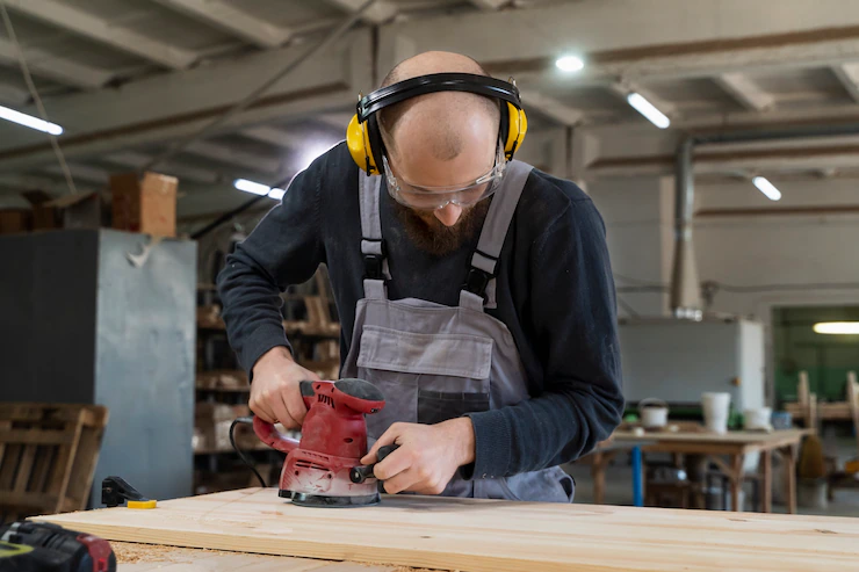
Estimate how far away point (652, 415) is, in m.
6.309
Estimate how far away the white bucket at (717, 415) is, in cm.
624.6
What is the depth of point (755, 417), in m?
6.707
